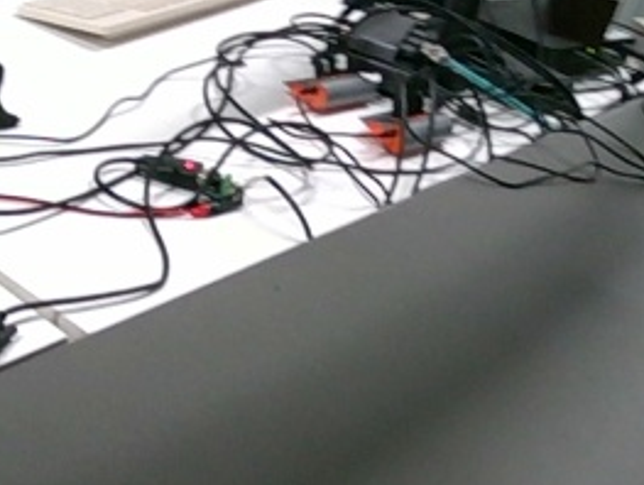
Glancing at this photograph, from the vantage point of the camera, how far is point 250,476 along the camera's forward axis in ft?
1.776

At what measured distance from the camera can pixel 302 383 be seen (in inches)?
24.75

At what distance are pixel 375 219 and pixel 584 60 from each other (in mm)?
649

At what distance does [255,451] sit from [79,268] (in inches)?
8.74

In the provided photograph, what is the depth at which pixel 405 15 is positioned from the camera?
1331 millimetres

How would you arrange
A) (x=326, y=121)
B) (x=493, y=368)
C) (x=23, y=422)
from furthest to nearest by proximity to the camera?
(x=326, y=121), (x=493, y=368), (x=23, y=422)

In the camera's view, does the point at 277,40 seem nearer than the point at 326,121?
No

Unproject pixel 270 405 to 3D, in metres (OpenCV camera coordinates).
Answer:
(-0.033, 0.105, 0.602)

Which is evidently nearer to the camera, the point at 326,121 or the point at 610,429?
the point at 610,429

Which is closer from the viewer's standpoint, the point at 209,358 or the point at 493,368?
the point at 209,358

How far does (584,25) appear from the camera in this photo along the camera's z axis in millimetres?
1382

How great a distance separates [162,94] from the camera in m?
1.013

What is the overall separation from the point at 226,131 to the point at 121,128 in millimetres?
105

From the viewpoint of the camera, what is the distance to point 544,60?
132.3 centimetres

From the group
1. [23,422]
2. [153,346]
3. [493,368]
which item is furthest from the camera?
[493,368]

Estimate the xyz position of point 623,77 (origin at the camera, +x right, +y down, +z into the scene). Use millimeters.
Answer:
(435, -236, 1411)

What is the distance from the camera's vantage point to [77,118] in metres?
0.913

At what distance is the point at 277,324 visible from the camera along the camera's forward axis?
68.4cm

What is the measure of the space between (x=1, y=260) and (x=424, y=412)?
0.319 meters

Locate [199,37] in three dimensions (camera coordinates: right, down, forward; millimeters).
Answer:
(-149, -245, 1193)

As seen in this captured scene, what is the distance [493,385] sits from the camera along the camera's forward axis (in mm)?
676

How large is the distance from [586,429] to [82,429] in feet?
1.133

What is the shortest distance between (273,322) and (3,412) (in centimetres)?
21.2
